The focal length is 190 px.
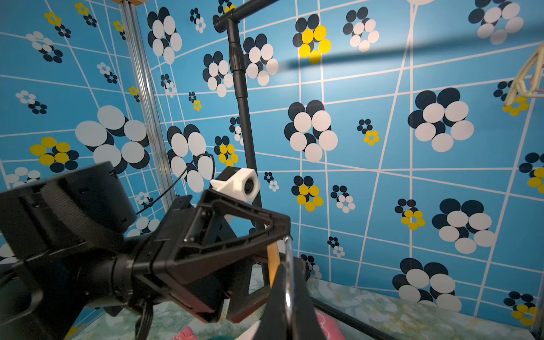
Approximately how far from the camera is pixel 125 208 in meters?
0.178

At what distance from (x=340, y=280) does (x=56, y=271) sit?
675mm

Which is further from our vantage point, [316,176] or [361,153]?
[316,176]

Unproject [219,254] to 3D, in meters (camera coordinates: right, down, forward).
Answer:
(-0.042, 0.055, 0.127)

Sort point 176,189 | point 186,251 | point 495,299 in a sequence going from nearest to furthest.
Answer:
point 186,251 < point 495,299 < point 176,189

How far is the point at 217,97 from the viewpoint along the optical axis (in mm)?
664

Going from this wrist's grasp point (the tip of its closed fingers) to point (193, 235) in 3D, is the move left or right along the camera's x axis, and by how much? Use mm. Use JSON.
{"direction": "left", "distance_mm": 71}

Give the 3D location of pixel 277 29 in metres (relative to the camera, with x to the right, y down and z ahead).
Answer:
(-0.015, -0.364, 0.540)

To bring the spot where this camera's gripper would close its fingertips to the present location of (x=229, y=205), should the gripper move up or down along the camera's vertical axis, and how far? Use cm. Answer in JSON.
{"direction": "up", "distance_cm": 2.0}

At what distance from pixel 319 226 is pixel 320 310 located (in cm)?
21.4

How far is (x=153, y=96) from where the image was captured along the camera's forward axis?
0.769m

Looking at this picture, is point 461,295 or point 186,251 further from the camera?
point 461,295

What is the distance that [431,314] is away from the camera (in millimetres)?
494

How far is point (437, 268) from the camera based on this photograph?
517 millimetres

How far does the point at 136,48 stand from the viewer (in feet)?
2.349

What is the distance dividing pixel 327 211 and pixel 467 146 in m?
0.372

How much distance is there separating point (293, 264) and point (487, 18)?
23.54 inches

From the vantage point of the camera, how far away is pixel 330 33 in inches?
19.41

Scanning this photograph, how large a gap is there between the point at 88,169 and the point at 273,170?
1.659 ft

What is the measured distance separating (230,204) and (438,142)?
51.9cm

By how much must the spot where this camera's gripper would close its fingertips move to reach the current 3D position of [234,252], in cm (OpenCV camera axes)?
(-3.8, 0.4, 3.6)

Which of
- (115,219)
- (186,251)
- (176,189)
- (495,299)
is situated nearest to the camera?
(186,251)

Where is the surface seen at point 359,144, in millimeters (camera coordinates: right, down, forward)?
(211, -56, 524)

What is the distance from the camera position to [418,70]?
0.442 meters

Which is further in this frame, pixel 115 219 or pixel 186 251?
pixel 115 219

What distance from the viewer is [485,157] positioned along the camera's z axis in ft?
1.407

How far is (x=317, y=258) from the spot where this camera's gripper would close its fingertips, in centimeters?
62.0
